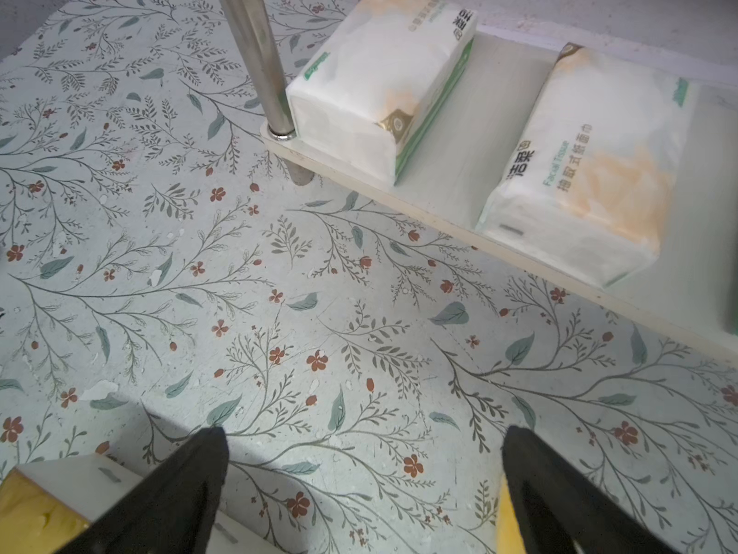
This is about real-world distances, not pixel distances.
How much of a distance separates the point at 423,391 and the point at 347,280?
0.367 ft

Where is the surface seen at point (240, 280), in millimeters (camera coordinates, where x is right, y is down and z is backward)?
(-123, 3, -293)

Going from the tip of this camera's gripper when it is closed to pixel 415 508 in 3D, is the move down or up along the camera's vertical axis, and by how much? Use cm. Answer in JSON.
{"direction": "down", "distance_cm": 10.9}

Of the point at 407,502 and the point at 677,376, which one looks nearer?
the point at 407,502

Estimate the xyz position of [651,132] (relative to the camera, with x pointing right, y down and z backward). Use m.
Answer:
(0.164, -0.078, -0.181)

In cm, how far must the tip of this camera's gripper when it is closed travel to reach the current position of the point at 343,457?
16.7

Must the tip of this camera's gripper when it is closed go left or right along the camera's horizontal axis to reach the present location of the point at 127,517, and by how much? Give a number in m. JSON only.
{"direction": "left", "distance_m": 0.046}

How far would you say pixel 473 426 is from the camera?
246 mm

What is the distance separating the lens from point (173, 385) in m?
0.262

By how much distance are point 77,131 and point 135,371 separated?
29.8cm

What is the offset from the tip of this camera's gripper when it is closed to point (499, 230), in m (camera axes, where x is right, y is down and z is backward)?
(0.089, -0.079, -0.114)

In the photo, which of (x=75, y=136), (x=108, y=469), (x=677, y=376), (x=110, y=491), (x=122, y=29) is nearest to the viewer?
(x=110, y=491)

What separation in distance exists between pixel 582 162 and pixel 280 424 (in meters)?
0.267

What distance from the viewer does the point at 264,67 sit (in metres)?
0.215

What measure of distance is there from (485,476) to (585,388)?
0.105m

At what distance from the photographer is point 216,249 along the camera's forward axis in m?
0.305

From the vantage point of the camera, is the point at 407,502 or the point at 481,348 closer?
the point at 407,502

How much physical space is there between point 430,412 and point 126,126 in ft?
1.476

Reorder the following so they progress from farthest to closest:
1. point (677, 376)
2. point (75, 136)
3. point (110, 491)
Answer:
point (75, 136) > point (677, 376) > point (110, 491)

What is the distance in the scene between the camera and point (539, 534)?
8.6cm

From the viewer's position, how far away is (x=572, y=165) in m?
0.173

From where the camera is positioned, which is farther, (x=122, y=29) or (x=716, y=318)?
(x=122, y=29)

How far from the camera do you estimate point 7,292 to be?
29.5cm

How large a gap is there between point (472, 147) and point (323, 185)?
0.498ft

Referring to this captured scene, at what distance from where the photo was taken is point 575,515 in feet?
0.243

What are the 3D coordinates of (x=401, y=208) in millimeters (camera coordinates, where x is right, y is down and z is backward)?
(26, -51, -250)

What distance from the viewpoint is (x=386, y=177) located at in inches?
9.14
